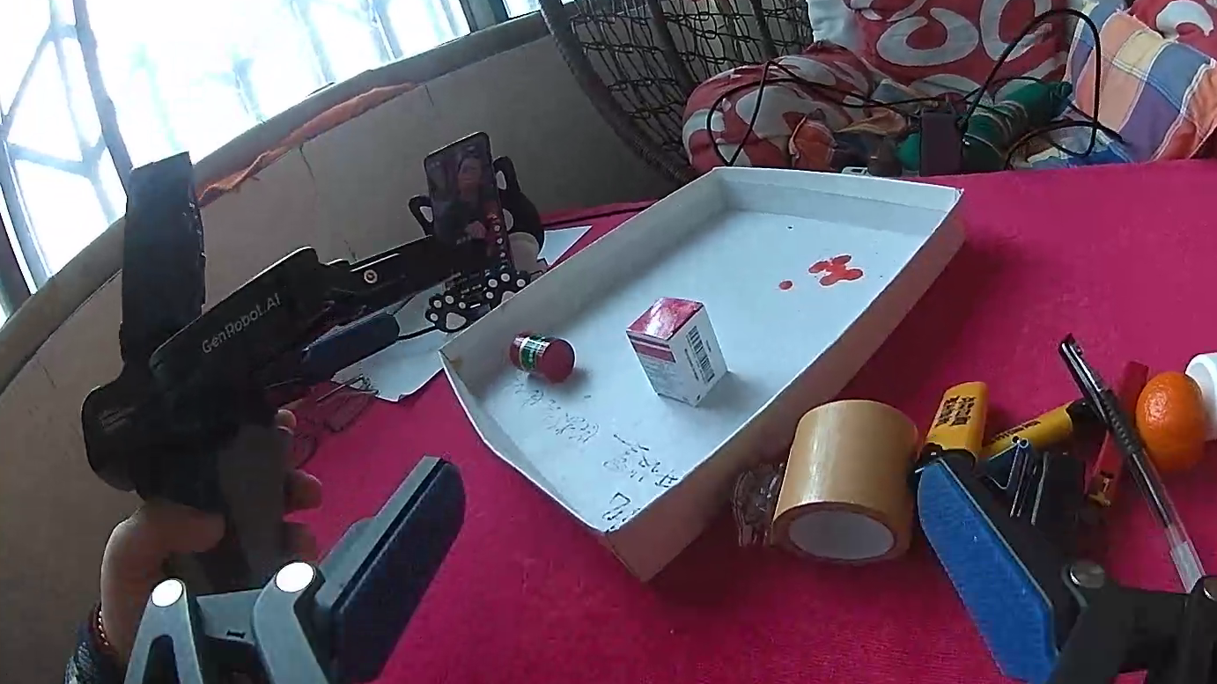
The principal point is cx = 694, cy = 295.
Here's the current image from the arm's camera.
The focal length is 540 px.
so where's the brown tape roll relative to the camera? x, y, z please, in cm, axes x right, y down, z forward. (5.1, 6.1, 17.0)
